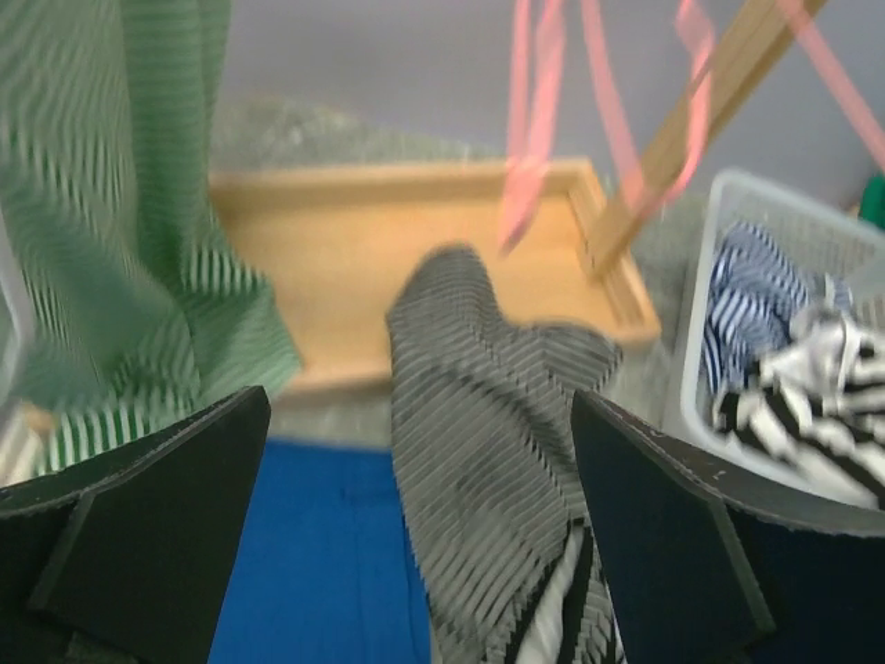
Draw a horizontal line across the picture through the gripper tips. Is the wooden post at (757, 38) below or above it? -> Above
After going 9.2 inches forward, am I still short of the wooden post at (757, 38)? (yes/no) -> Yes
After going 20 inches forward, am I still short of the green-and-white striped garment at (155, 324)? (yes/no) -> No
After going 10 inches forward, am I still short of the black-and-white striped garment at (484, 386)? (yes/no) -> No
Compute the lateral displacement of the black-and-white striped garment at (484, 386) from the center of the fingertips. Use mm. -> 41 millimetres to the right
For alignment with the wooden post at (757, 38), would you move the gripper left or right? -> Right
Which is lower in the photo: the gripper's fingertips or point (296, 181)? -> The gripper's fingertips
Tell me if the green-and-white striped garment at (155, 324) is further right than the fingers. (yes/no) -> No
